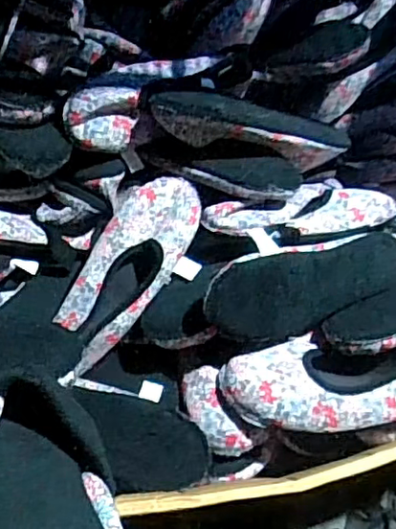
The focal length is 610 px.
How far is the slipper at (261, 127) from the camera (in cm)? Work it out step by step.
Opposite edges: (147, 105), (346, 150)
Real size parallel to the image plane ≈ 24.5 cm
Apparent size = √((346 - 147)² + (150 - 105)²) = 204 px
Depth = focal length · real size / apparent size = 610 · 24.5 / 204 = 73.3 cm
